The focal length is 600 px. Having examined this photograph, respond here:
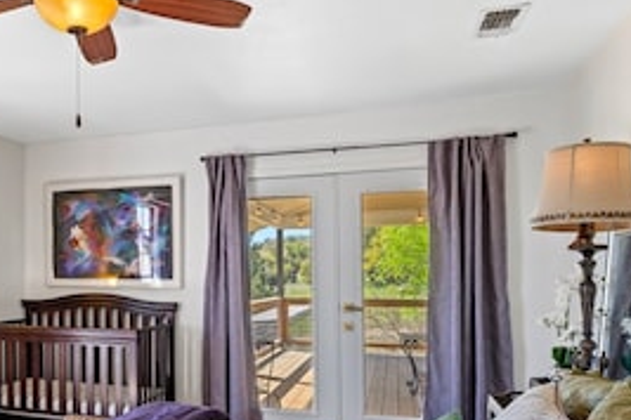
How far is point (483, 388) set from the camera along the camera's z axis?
4203 millimetres

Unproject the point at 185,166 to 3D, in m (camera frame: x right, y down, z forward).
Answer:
(-1.05, -0.35, 4.81)

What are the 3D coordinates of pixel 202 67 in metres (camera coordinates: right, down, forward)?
(-0.67, -0.80, 3.54)

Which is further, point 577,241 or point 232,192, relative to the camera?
point 232,192

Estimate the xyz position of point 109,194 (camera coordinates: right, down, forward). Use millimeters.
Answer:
(-1708, -144, 4838)

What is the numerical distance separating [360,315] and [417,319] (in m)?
0.38

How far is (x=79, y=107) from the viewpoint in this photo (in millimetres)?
4049

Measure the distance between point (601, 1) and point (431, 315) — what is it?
2015 millimetres

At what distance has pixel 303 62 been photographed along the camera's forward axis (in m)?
3.61

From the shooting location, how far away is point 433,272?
4.42 metres

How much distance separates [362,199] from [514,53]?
1321 millimetres

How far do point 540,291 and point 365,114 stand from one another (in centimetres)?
166

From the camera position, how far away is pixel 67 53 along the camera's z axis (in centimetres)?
314

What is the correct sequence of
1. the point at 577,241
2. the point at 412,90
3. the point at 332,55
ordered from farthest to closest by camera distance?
the point at 412,90 → the point at 332,55 → the point at 577,241

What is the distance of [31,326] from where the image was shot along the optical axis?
4138mm

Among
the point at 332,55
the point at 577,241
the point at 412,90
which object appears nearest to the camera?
the point at 577,241

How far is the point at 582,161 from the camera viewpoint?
2.74 meters

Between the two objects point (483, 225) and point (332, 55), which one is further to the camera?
point (483, 225)

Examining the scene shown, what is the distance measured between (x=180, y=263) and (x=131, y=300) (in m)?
0.50

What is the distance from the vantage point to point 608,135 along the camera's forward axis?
11.7 feet

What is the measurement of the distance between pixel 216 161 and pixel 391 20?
191 centimetres

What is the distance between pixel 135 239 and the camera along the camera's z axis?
4.75 m

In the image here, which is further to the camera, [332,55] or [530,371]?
[530,371]
